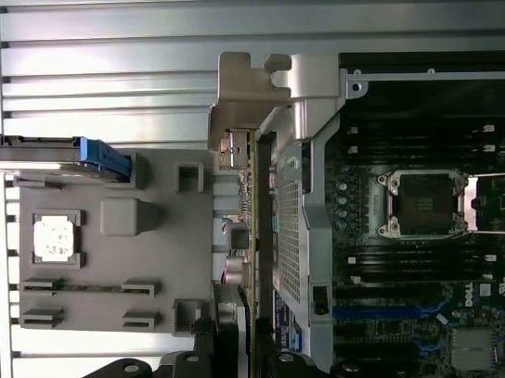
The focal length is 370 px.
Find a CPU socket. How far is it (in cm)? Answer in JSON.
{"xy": [424, 198], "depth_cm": 39.2}
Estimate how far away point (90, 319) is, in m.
0.415
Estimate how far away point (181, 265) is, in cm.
41.4
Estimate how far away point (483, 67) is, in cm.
24.5
